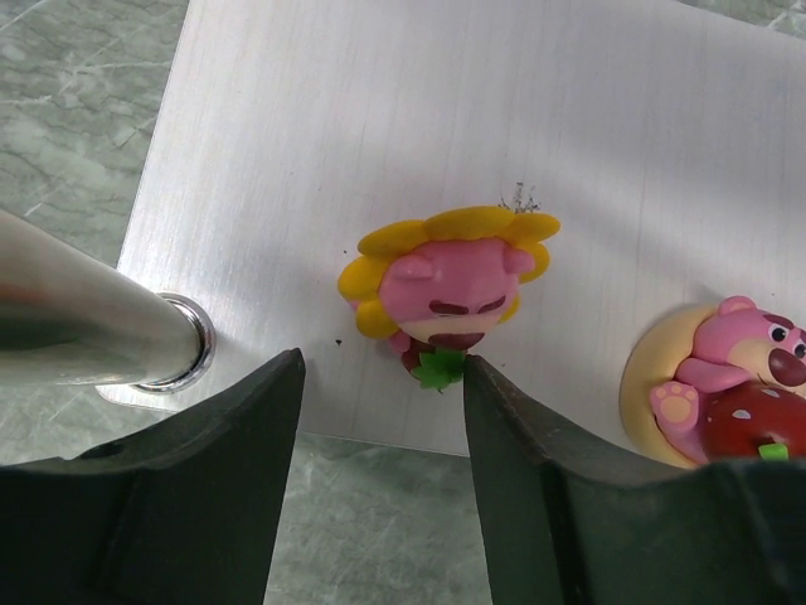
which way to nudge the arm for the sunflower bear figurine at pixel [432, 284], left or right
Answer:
Right, that's it.
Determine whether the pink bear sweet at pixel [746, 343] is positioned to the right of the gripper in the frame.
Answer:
Yes.
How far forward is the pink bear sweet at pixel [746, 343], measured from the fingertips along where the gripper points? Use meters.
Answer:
Estimated 0.008 meters.
